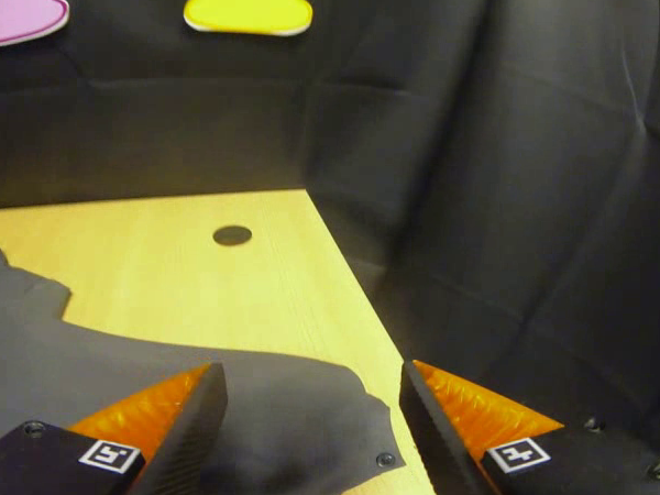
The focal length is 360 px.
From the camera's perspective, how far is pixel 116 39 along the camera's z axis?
30.3 cm

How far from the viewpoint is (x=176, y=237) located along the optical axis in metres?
0.447

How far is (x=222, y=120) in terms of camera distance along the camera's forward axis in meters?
0.456

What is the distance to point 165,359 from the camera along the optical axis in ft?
0.875

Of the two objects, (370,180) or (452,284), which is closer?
(452,284)

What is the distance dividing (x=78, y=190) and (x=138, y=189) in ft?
0.352

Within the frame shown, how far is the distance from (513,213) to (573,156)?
12.5 cm

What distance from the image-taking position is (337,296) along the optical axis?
1.250 ft

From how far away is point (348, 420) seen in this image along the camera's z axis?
23.6 centimetres

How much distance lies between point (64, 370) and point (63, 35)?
1.442ft

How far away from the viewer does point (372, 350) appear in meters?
0.318

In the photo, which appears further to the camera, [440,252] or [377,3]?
[440,252]

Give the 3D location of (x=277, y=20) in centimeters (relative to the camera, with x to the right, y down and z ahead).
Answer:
(-6.2, -32.5, 35.6)

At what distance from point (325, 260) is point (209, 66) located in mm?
326

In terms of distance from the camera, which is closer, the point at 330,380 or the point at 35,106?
the point at 330,380

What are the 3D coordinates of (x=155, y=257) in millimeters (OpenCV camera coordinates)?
(-217, 18, 403)

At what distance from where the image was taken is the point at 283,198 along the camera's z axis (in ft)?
1.880
